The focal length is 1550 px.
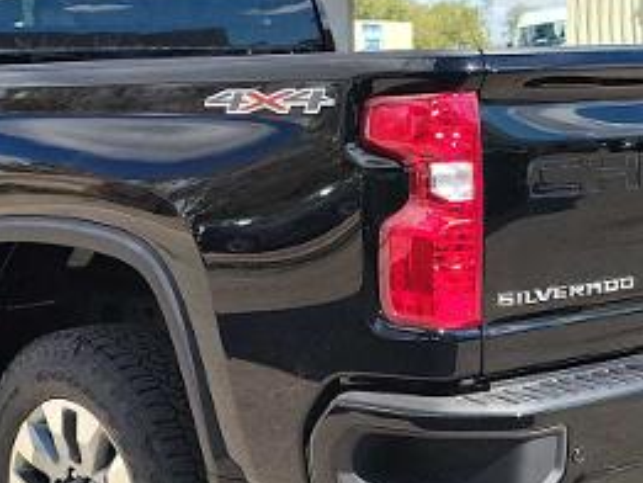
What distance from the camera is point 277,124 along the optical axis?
3.10 metres

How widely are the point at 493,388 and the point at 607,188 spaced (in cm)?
49

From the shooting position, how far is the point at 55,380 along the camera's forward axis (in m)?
3.59

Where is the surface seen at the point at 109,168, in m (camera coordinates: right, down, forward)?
(-0.47, -0.16, 3.40)

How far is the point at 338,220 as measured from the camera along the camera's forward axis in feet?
9.92

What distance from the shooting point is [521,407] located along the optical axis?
2.94 metres

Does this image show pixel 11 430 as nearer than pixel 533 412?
No

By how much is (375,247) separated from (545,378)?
17.2 inches

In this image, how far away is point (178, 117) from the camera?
10.8 ft

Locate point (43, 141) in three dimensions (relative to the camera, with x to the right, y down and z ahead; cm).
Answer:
(-65, -23, 359)

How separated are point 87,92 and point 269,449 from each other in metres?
0.94

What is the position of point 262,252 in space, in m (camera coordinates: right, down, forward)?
(-0.12, 0.02, 3.12)

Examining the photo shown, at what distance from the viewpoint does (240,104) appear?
3.17m

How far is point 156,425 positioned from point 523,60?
113 cm

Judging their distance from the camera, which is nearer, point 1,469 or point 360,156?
point 360,156

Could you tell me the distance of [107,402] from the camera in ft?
11.3

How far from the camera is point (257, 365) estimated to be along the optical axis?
125 inches

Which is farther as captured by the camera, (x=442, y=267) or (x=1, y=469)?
(x=1, y=469)

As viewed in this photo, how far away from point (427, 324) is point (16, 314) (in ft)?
4.63

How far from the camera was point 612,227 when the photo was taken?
10.6ft

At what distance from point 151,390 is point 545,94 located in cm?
108
